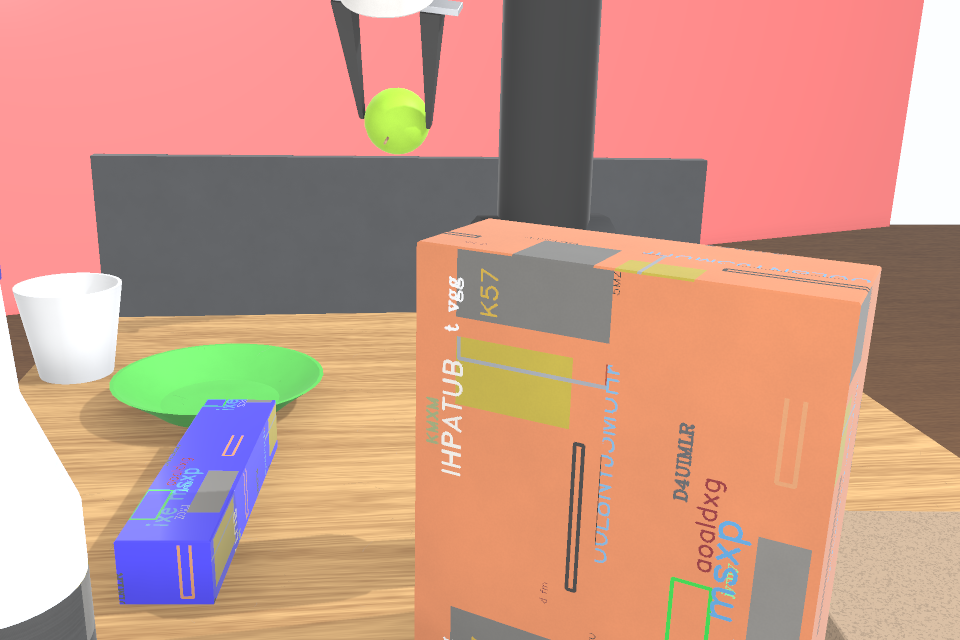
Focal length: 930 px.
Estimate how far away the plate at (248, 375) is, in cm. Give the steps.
Real size ≈ 15.8 cm
Opposite edges: (119, 399), (319, 363)
Size in pixels = √((319 − 119)² + (399 − 363)²) = 203 px
Depth = focal length × real size ÷ size in pixels = 930 × 15.8 ÷ 203 = 72.4 cm
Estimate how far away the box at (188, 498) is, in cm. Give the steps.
Real size ≈ 5.8 cm
Opposite edges: (152, 484), (246, 521)
Size in pixels = √((246 − 152)² + (521 − 484)²) = 101 px
Depth = focal length × real size ÷ size in pixels = 930 × 5.8 ÷ 101 = 53.4 cm
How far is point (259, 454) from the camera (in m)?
0.603
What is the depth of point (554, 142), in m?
0.453
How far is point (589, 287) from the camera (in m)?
0.348
